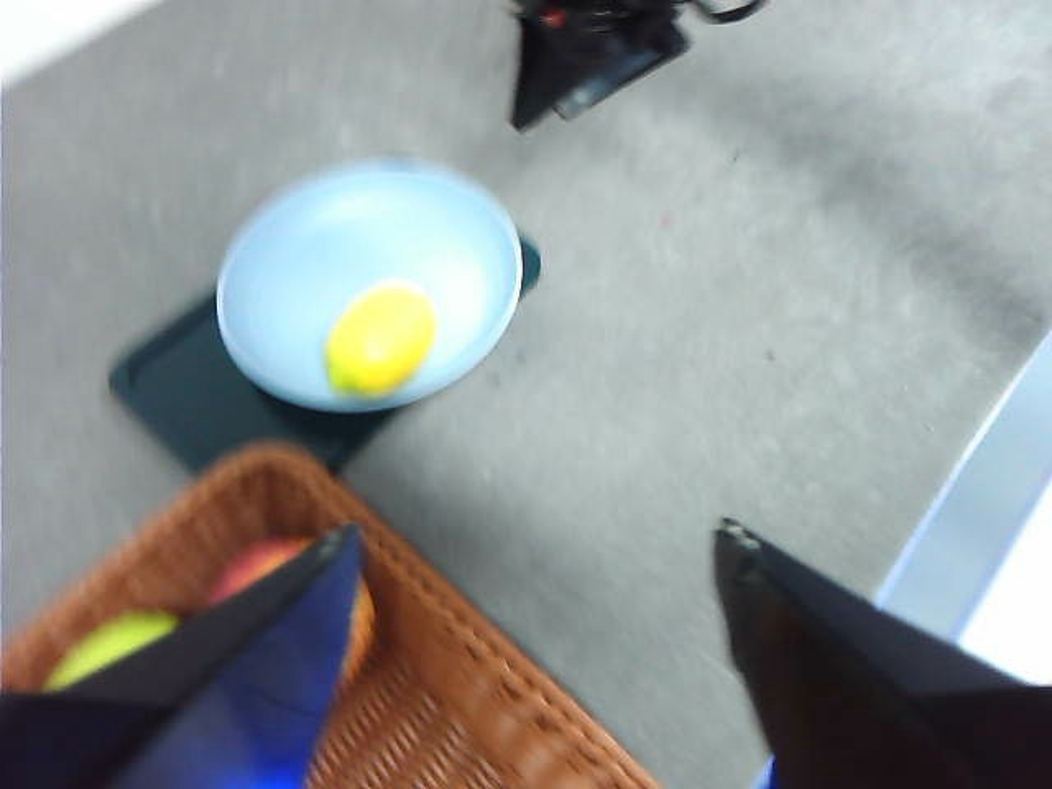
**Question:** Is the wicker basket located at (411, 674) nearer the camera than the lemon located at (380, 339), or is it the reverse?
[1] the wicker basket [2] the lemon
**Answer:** 1

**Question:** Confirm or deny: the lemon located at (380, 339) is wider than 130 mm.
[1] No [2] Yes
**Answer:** 1

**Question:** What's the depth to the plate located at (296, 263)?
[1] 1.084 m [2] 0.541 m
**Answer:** 2

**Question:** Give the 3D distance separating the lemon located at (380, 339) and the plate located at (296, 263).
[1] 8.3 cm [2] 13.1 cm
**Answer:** 2

